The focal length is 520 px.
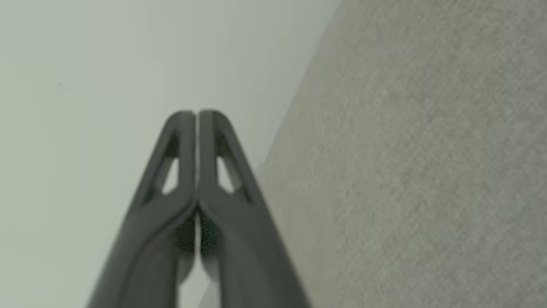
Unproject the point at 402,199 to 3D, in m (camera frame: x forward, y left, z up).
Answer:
(0.273, -0.062, -0.022)

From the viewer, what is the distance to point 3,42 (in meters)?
0.623

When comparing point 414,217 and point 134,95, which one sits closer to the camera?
point 414,217

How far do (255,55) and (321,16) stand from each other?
0.096 m

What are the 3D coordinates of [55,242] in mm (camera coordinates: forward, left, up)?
(867, 375, -155)

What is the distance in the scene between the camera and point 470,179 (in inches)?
9.12

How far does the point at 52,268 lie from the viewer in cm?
90.9

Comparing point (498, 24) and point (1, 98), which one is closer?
point (498, 24)

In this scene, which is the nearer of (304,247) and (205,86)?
(304,247)

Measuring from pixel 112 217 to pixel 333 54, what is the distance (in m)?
0.569

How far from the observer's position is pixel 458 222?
23.5cm

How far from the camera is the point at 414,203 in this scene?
26.3cm

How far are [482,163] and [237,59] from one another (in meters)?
0.480

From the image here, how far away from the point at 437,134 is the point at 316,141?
144 mm

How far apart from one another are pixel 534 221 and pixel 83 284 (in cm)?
89.0

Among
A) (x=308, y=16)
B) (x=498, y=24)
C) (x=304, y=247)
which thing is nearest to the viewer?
(x=498, y=24)

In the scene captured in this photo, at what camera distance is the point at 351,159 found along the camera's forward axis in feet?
1.084

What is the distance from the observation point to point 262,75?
688 millimetres

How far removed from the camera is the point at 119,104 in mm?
698

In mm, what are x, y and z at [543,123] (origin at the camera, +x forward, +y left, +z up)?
(203, -96, 12)

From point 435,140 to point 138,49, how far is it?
48.1cm

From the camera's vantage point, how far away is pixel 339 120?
361mm

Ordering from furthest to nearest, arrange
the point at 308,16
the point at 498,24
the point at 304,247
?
the point at 308,16 → the point at 304,247 → the point at 498,24
